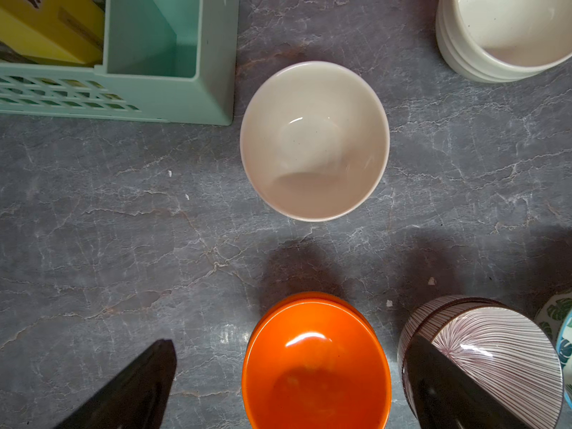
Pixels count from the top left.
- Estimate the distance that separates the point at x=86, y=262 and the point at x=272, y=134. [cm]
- about 23.3 centimetres
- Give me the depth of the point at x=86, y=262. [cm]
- about 25.8 centimetres
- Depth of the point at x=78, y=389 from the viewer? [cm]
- about 26.2 centimetres
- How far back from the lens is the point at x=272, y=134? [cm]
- about 22.4 centimetres
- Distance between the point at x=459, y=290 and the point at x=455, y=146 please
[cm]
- about 13.8 centimetres
